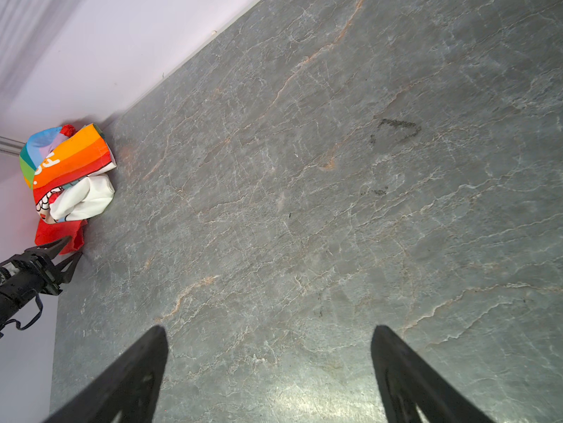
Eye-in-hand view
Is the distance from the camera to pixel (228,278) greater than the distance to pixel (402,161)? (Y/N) Y
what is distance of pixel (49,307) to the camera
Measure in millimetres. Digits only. 623
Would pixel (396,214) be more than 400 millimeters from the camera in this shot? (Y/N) N
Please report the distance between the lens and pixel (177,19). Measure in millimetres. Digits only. 422
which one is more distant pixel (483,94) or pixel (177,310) pixel (177,310)
